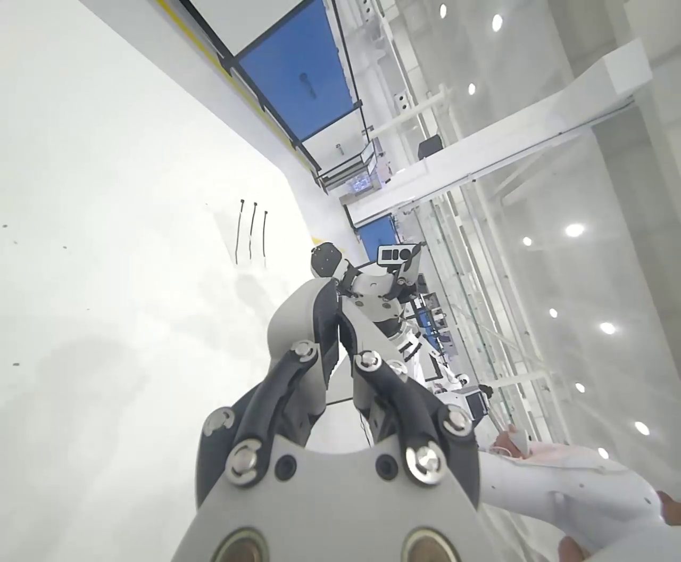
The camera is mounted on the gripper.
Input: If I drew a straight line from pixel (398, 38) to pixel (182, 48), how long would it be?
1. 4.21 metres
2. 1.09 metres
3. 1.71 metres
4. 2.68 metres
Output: 1
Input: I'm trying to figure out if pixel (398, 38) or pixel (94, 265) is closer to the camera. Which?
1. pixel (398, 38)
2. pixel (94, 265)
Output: 2
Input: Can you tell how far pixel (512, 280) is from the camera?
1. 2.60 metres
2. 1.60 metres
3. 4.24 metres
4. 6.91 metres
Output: 3
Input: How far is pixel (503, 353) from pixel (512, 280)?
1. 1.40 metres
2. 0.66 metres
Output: 1
